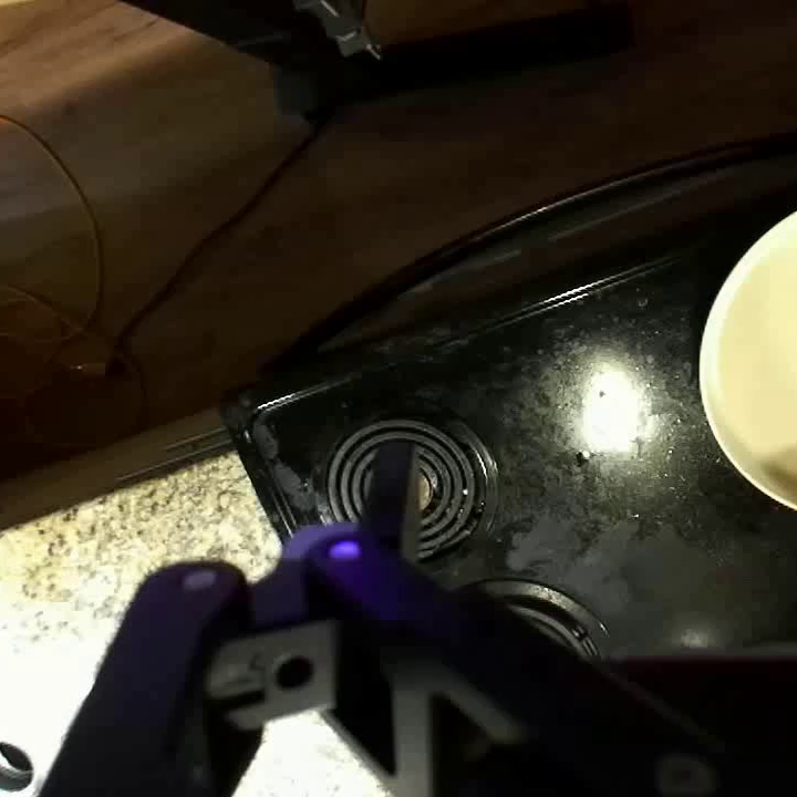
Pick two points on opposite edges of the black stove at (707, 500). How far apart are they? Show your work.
Physical size ≈ 42.3 cm
Edge pixels: (608, 249), (764, 644)
Apparent size = √((764 − 608)² + (644 − 249)²) = 425 px
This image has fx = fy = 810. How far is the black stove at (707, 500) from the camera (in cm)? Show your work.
Depth = focal length × physical size / apparent size = 810 × 42.3 / 425 = 80.6 cm
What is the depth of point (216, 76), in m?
1.57
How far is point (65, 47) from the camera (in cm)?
157.5
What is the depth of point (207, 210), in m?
1.63
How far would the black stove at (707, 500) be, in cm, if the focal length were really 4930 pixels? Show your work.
Depth = focal length × physical size / apparent size = 4930 × 42.3 / 425 = 490.7 cm
